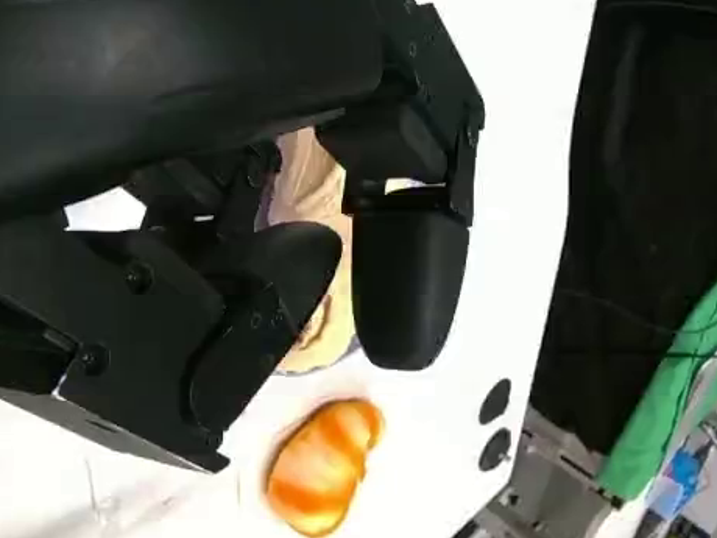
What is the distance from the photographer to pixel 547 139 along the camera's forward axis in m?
0.527

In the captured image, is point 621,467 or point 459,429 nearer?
point 459,429

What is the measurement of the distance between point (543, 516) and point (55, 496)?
87.01 inches

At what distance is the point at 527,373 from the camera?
0.695 m

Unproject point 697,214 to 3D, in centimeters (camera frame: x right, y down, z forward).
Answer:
(45.4, -7.3, 79.3)

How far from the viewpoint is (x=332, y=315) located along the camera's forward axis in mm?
325

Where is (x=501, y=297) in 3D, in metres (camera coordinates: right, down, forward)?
(0.136, 0.027, 0.579)

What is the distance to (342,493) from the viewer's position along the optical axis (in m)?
0.430

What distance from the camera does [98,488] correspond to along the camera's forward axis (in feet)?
1.116

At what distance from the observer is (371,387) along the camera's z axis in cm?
48.8

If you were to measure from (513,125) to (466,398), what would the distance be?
0.909 ft

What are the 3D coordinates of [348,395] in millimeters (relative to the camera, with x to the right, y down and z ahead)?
(-7, 96, 471)

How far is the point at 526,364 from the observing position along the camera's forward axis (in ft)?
2.231

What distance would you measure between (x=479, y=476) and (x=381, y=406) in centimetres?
26.9

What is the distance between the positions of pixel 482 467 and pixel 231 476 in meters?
0.373

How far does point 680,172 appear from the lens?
0.795 m

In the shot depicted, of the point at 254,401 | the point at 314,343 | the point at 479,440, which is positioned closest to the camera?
the point at 314,343

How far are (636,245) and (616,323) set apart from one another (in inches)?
4.98

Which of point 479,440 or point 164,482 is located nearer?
point 164,482

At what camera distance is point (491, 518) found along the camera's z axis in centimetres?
131.7

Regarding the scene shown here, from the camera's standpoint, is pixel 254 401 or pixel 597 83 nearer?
pixel 254 401

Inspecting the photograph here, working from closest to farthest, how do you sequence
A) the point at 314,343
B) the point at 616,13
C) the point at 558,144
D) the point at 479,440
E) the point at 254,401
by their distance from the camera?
the point at 314,343, the point at 254,401, the point at 558,144, the point at 479,440, the point at 616,13

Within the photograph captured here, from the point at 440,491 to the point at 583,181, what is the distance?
506 millimetres
